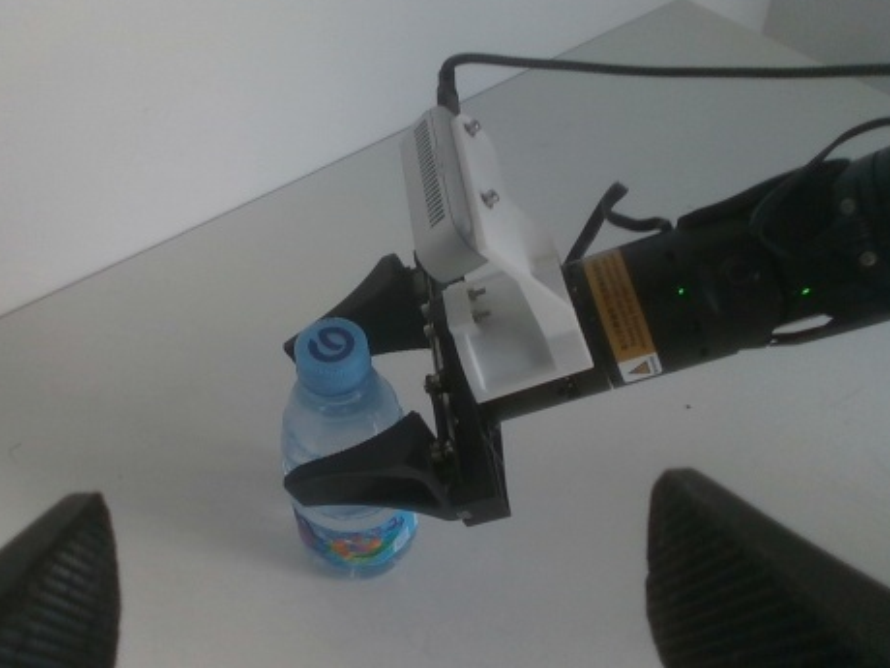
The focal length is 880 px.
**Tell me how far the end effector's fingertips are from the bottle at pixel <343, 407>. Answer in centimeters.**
Roughly 25.8 centimeters.

